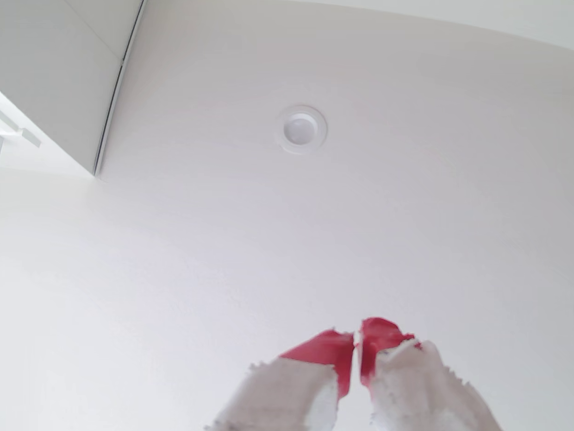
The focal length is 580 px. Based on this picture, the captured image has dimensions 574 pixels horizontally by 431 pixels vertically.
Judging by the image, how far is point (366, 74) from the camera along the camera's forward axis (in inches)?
64.31

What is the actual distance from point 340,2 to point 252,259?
835mm

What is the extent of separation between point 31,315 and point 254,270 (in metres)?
0.71

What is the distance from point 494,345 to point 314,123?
807mm

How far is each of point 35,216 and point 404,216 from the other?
3.595 ft

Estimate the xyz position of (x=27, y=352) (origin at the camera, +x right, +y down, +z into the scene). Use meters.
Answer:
(-0.795, 0.415, 1.525)

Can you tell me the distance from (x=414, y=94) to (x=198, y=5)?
0.74 meters

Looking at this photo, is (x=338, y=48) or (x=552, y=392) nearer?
(x=552, y=392)

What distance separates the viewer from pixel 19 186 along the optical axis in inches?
63.96

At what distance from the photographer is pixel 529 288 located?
58.57 inches

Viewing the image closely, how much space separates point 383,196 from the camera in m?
1.56

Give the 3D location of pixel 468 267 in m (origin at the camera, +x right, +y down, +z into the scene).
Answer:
(0.497, 0.143, 1.509)

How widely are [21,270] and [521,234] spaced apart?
1.49m

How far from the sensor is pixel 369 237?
153.8 cm

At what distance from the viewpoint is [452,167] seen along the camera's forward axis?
1567 mm

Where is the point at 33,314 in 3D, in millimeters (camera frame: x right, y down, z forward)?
(-770, 296, 1547)

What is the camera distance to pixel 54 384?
1504mm

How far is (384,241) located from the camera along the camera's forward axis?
153.4 centimetres

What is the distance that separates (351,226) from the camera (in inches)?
60.91
